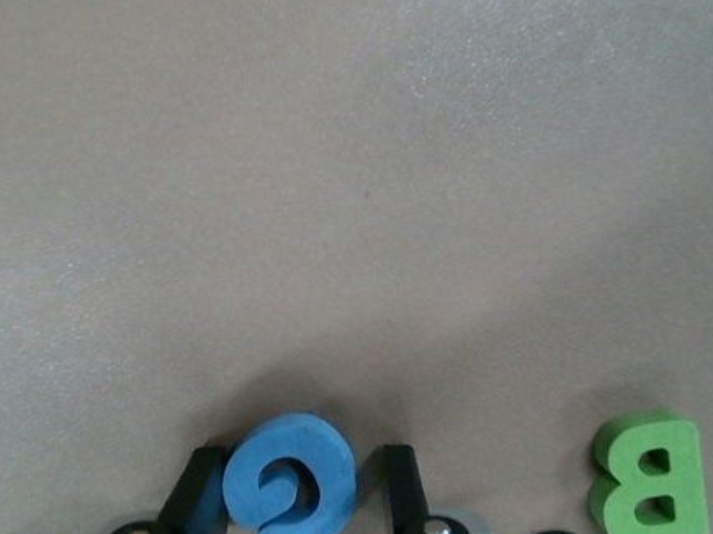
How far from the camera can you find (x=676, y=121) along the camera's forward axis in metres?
0.154

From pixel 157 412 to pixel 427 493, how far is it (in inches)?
2.78

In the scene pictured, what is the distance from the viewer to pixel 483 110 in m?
0.153

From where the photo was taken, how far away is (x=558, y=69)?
0.501ft

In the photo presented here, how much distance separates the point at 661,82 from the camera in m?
0.153

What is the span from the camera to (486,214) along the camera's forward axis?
15.5 cm

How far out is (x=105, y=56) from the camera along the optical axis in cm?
15.1

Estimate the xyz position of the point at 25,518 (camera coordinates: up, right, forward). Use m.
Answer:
(-0.064, -0.084, 0.160)

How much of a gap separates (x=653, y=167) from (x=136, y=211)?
127mm

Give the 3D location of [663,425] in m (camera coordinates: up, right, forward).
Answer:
(-0.038, 0.073, 0.153)

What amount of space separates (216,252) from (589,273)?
9.2cm

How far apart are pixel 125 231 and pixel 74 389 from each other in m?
0.042

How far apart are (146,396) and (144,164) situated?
0.058m

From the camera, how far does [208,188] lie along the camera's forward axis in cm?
15.4

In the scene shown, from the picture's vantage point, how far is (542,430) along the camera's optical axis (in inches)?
6.30

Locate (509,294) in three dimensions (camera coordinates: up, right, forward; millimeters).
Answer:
(-7, 38, 157)

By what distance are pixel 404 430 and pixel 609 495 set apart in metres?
0.051

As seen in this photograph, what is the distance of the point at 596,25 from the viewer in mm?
152
